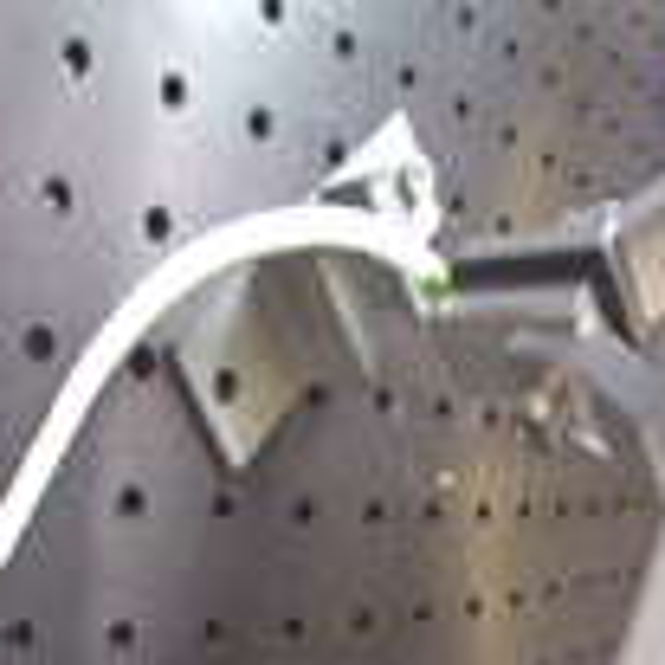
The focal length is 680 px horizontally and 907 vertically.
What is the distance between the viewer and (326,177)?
0.188 m

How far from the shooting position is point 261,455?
0.580ft

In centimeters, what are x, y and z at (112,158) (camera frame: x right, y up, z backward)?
(-5.1, 3.0, -15.1)

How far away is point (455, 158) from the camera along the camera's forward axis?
0.219 metres

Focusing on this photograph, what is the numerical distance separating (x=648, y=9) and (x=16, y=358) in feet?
1.031

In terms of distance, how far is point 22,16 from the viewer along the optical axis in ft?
0.446

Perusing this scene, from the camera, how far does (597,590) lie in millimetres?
278

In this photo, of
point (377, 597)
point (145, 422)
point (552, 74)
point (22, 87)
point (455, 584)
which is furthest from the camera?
point (552, 74)

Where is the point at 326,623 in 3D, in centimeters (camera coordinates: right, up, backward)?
(-0.2, -6.3, -19.1)

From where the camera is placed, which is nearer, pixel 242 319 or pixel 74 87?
pixel 74 87

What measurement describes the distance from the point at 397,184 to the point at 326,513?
72 millimetres

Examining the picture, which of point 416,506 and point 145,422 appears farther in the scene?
point 416,506

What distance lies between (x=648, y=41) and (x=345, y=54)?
0.626ft

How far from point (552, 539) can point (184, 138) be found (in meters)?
0.183

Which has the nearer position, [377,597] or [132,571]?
[132,571]

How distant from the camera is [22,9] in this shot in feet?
0.445

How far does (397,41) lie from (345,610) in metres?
0.131

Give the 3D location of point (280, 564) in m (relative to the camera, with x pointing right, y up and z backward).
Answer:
(-0.014, -0.048, -0.181)

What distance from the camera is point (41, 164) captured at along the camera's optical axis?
0.140m

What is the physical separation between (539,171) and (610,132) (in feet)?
0.214

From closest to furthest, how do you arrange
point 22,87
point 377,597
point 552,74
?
point 22,87 → point 377,597 → point 552,74

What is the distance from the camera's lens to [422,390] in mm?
211

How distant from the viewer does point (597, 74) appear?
0.274 metres
